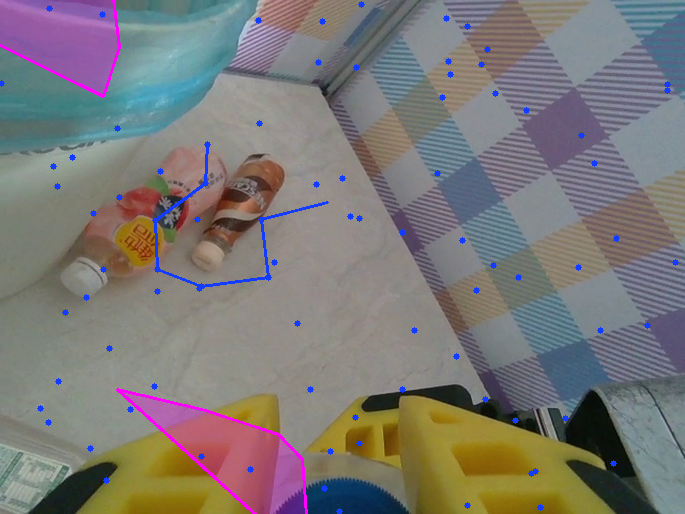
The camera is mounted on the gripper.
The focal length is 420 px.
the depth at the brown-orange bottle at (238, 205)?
Approx. 47.7 centimeters
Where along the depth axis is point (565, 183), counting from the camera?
Approx. 64.9 centimeters
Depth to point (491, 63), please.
Approx. 67.9 centimeters
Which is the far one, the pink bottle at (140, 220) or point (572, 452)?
The pink bottle at (140, 220)
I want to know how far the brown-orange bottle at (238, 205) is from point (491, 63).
Approx. 49.0 centimeters
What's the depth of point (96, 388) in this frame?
Approx. 34.8 centimeters
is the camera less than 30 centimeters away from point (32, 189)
Yes
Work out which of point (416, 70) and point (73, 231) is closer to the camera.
Point (73, 231)
